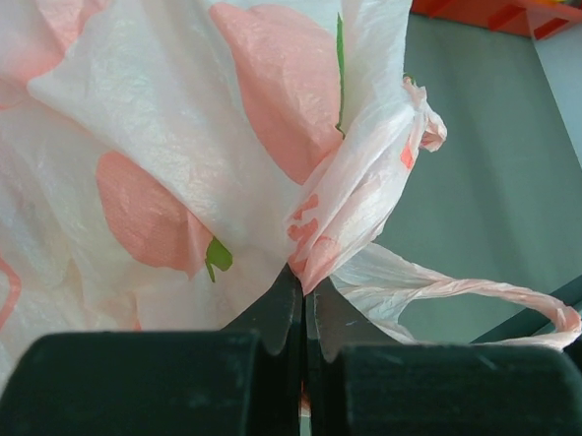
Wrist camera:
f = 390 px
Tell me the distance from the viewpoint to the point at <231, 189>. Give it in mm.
175
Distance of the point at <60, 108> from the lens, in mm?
185
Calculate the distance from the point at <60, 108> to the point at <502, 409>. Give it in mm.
211
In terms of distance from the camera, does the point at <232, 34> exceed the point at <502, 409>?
yes
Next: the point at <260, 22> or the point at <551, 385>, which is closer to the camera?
point at <551, 385>
